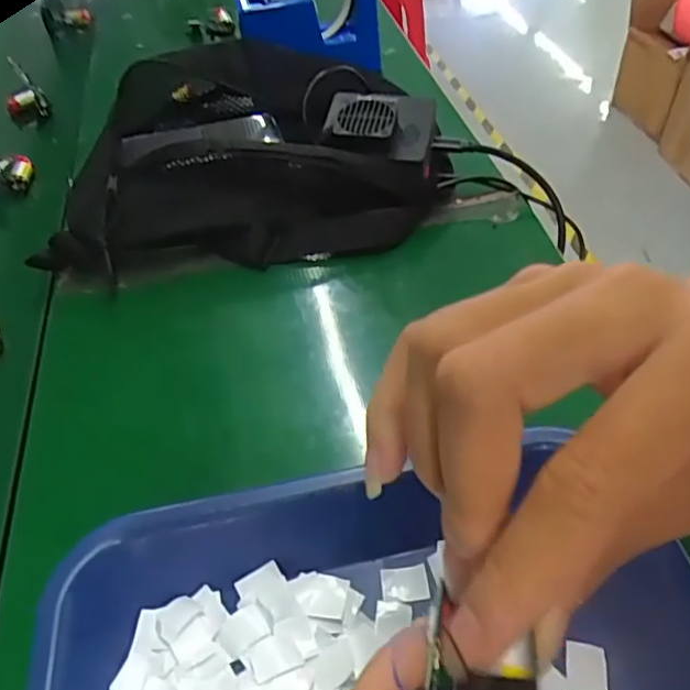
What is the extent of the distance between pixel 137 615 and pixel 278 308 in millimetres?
203

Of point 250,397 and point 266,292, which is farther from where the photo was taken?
point 266,292

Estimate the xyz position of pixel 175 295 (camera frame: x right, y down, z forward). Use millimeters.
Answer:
(-115, -34, 434)

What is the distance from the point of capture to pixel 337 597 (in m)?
0.27

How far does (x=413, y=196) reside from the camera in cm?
45.4

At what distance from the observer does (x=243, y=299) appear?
1.382 feet

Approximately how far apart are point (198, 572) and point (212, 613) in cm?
1.9

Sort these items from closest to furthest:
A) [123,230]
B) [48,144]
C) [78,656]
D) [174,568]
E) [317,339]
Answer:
[78,656] < [174,568] < [317,339] < [123,230] < [48,144]

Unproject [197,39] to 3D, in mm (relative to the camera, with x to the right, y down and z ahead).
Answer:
(-167, -346, 725)

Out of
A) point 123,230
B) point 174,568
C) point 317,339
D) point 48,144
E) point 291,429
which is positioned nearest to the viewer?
point 174,568

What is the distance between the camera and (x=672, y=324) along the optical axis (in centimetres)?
13.3

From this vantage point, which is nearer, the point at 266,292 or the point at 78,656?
the point at 78,656

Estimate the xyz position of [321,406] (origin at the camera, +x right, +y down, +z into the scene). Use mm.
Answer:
(-13, 35, 357)

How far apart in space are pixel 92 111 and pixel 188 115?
0.289ft

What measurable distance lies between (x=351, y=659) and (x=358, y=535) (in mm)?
52

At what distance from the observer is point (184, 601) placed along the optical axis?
0.28 meters

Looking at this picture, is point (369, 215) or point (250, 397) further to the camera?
point (369, 215)

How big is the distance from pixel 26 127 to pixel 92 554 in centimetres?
52.3

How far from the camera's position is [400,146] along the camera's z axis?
17.20 inches

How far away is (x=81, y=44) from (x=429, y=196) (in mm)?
557

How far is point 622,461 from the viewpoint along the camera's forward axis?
12.3cm

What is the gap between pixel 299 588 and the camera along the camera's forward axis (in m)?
0.28

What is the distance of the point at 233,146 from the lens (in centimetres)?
42.9
